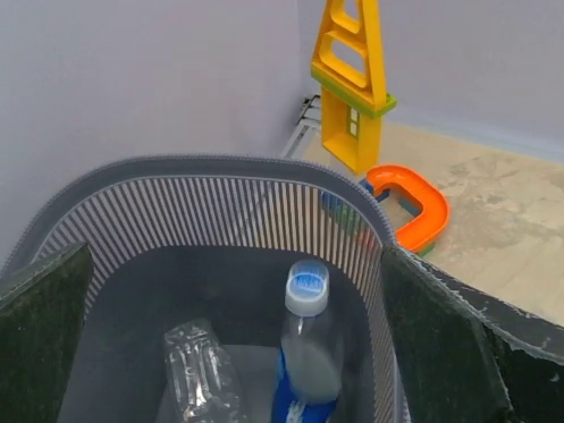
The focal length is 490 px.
(1) To measure how far the bottle @ [305, 367] is from the gripper, holding the tape's zero end at the bottle @ [305, 367], which way would the tape run as seen from the camera, left or right?
A: right
B: left
Solution: B: left
(2) If a vertical line through the gripper splits the frame and I delete the piece holding the bottle @ [305, 367], is it the left or right piece that gets deleted?
A: left
B: right
Solution: B: right
